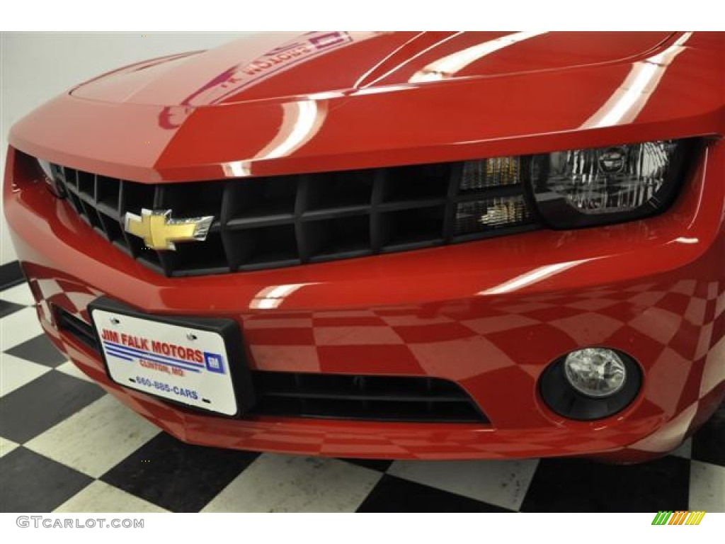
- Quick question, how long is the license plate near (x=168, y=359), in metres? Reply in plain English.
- I'd say 0.30 m.
